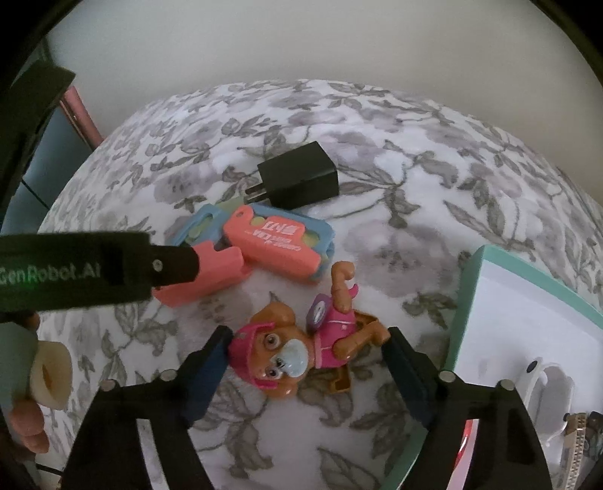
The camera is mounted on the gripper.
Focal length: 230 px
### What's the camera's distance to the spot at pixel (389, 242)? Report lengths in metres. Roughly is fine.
0.15 metres

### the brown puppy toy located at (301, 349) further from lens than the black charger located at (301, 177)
No

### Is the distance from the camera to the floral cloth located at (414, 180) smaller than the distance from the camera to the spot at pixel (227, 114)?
Yes

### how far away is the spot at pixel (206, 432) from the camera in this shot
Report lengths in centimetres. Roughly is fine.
11 centimetres

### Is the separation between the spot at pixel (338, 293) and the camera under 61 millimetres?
No

